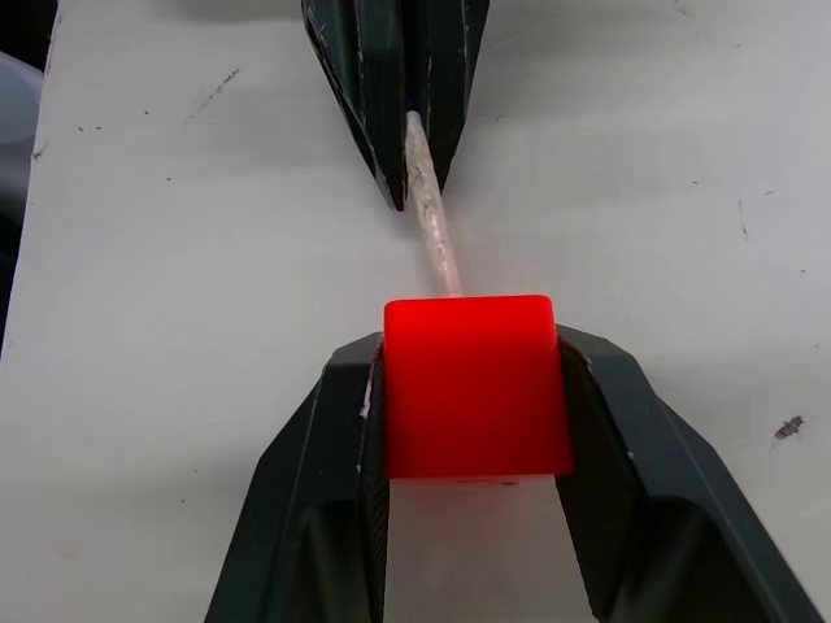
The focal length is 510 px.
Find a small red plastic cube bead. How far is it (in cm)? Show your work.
Location: (474, 382)
Edges: (472, 298), (479, 479)
Apparent size = sqrt((479 - 472)**2 + (479 - 298)**2) = 181 px
Physical size ~ 2.8 cm
Depth = focal length * physical size / apparent size = 510 * 2.8 / 181 = 7.9 cm
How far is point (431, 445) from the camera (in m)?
0.08
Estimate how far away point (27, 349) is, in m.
0.10
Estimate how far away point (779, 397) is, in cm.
9.9
